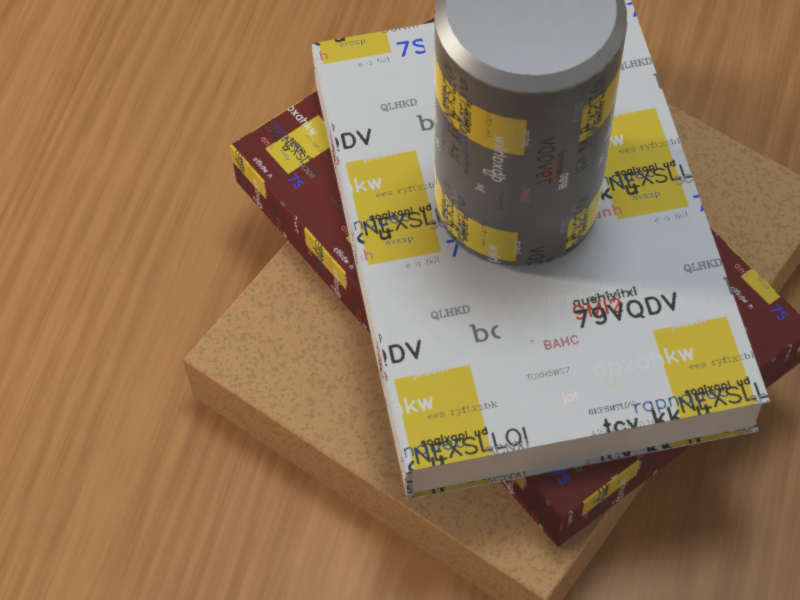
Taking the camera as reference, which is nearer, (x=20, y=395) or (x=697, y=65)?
(x=20, y=395)

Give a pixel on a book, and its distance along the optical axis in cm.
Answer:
(545, 332), 65.2 cm

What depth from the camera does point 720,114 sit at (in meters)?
0.81

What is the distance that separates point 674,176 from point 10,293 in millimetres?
306

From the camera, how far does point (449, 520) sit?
675 mm

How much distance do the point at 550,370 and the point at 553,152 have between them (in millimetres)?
92

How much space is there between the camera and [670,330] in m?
0.65

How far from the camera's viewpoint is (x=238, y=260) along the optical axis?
0.78 metres

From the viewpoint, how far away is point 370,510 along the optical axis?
710 mm

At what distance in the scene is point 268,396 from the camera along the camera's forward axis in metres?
0.70

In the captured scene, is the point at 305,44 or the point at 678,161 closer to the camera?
the point at 678,161

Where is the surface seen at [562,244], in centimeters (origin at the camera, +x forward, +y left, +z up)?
(65.5, -6.3, 2.2)

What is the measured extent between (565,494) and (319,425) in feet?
0.36

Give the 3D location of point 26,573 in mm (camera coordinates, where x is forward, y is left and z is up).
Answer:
(705, 156, -114)

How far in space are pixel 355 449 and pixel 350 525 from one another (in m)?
0.04

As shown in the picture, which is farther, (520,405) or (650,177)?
(650,177)

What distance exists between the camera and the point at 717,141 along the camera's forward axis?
76.3 centimetres

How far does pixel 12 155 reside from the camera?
2.659 feet
